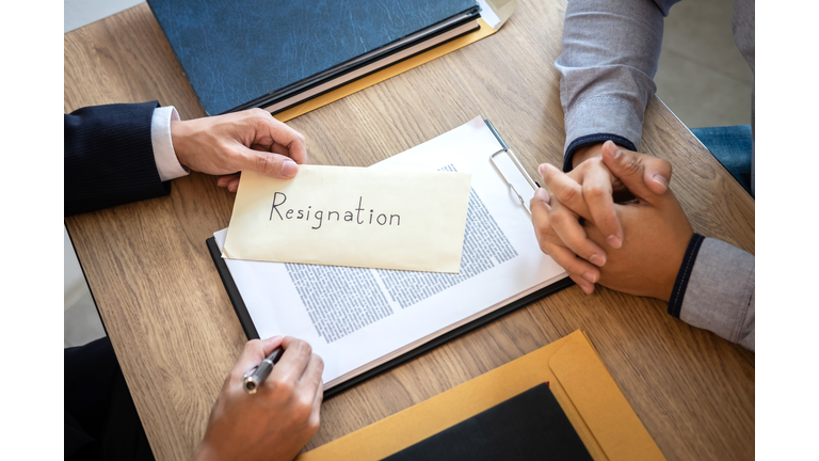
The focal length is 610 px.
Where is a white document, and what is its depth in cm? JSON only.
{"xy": [406, 297], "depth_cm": 59.6}
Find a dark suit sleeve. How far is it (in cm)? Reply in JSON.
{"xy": [110, 157], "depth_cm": 66.6}
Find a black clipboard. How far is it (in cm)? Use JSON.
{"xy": [411, 354], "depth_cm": 58.2}
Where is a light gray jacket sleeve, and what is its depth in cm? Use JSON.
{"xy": [717, 290], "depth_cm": 55.5}
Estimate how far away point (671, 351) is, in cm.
56.5
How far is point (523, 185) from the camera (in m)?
0.636
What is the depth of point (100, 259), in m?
0.653
